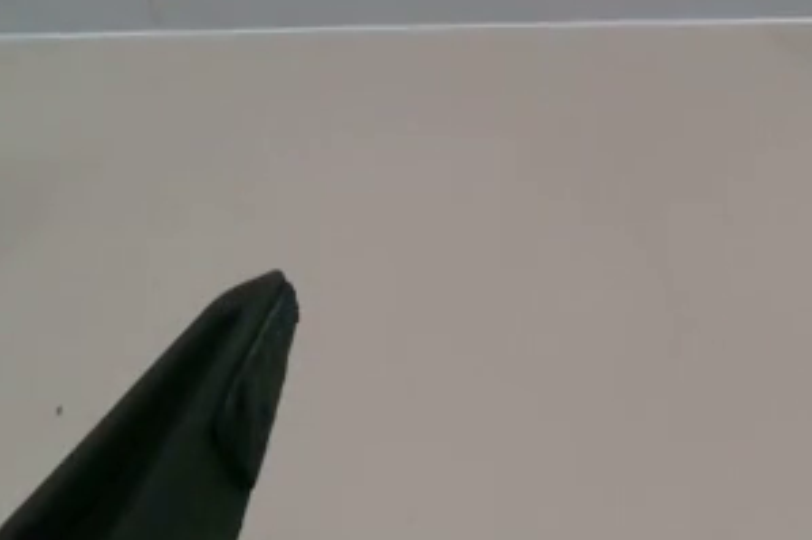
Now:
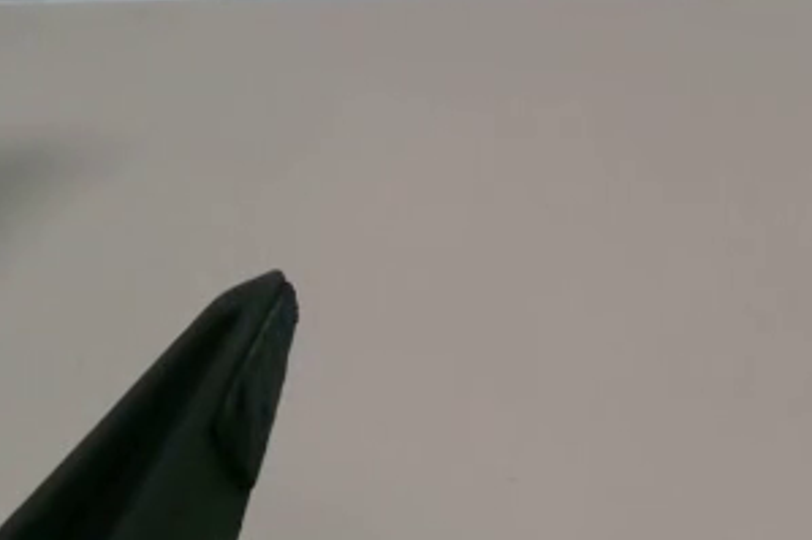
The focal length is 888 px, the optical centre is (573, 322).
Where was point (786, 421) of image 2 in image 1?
[680, 448]
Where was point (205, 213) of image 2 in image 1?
[87, 260]
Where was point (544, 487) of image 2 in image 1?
[447, 524]
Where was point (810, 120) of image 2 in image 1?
[694, 156]
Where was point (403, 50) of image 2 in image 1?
[292, 91]
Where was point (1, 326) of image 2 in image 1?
out of view
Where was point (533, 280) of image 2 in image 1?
[430, 319]
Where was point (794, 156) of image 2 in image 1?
[680, 190]
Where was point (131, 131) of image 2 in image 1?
[5, 177]
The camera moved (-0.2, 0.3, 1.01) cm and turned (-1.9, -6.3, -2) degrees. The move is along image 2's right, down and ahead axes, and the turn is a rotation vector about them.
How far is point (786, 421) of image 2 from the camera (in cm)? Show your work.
In image 1: (680, 448)
Lens distortion: small
Without the rotation = (680, 448) rotated by (1.9, 6.3, 2) degrees = (776, 426)
Shift in x = 776 - 786 = -10 px
Pixels from centre = 776 - 573 = 203 px
Depth = (focal length * move right - pixels from centre * move ahead) / shift = (888 * (-0.2) - 203 * 1.01) / (-10) = (-177.6 - 205.03) / (-10) = -382.63 / (-10) = 38.3 cm
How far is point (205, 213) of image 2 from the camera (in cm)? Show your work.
In image 1: (87, 260)
Lens distortion: small
Without the rotation = (87, 260) rotated by (1.9, 6.3, 2) degrees = (209, 220)
Shift in y = 220 - 213 = 7 px, too small to triangulate
Estimated depth: about 48.1 cm
